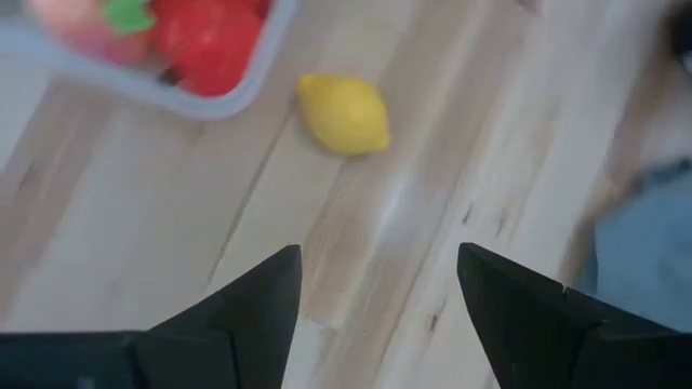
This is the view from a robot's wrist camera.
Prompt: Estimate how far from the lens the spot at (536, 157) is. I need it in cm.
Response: 25.1 cm

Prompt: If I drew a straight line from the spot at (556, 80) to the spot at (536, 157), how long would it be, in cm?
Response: 6.0 cm

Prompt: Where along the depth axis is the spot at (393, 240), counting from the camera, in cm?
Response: 23.4 cm

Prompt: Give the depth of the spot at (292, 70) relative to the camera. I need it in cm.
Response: 22.7 cm

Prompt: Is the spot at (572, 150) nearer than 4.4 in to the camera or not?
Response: no

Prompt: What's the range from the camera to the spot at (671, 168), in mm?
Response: 266 mm

